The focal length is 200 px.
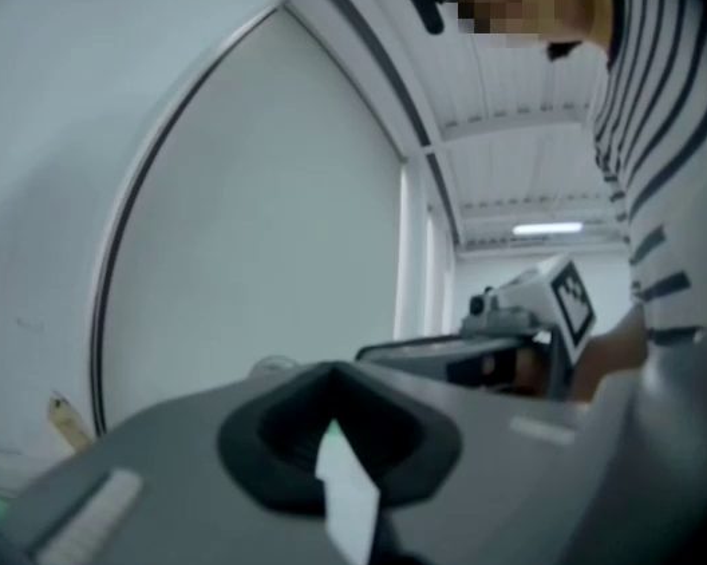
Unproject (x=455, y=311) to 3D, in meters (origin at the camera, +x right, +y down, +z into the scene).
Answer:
(2.074, 0.603, 3.940)

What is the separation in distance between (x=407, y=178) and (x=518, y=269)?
3.51 meters

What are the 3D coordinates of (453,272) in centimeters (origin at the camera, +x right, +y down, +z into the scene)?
(185.0, -16.3, 360.0)

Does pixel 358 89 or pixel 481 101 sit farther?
pixel 481 101

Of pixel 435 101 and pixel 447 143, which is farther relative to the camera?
pixel 447 143

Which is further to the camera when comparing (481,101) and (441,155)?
(441,155)

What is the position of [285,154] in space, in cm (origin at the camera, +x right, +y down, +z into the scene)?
(-22.1, -42.9, 57.2)

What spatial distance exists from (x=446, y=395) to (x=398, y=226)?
5.100 ft

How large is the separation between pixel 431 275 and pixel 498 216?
1.60 m

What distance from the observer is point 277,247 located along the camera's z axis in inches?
22.23

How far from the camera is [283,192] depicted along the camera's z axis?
0.57 m

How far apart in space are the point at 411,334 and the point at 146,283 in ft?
4.71

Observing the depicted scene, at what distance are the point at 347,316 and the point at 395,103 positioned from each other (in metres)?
1.51

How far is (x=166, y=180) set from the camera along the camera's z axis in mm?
288

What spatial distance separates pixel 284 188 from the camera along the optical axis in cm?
57.8

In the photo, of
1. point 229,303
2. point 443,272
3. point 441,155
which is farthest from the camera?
point 443,272

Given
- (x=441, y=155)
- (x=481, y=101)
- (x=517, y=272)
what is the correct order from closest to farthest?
(x=481, y=101) < (x=441, y=155) < (x=517, y=272)

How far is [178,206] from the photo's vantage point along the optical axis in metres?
0.32

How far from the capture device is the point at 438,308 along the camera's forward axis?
7.272 feet

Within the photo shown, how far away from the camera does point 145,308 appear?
0.28 meters

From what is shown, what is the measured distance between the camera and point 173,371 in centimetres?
31.8

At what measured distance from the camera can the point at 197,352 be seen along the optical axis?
14.48 inches

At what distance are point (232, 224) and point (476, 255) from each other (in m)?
4.44
